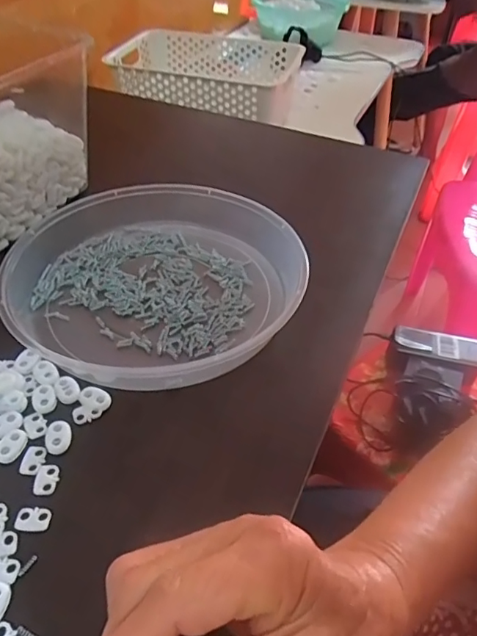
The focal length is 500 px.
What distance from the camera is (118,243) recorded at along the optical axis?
18.66 inches

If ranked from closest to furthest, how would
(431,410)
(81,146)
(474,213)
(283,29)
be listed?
(81,146)
(431,410)
(474,213)
(283,29)

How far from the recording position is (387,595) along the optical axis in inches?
8.00

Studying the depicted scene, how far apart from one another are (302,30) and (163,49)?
0.431 m

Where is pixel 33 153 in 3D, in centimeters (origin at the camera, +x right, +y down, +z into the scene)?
(-18.5, -14.9, 45.5)

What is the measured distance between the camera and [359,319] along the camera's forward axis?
0.408 m

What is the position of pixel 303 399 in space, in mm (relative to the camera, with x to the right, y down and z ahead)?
(46, 57, 354)

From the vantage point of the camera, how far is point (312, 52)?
1205 millimetres

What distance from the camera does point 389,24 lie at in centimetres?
152.3

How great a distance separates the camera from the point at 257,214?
46.7 cm

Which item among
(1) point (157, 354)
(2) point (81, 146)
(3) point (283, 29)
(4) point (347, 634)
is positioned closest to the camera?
(4) point (347, 634)

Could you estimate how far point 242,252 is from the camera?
470 millimetres

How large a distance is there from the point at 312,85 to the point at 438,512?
1.050m

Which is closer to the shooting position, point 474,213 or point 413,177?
point 413,177

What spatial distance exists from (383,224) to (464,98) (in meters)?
1.433

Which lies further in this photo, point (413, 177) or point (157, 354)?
point (413, 177)

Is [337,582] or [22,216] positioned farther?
[22,216]

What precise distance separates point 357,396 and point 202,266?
1.302 ft

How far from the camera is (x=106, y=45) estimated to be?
1148 mm

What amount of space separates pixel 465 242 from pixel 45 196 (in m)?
0.867

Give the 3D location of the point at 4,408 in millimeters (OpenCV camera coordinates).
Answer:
(-154, 60, 332)

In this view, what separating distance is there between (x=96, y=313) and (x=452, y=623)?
31.8 cm

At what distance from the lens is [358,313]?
41.0cm
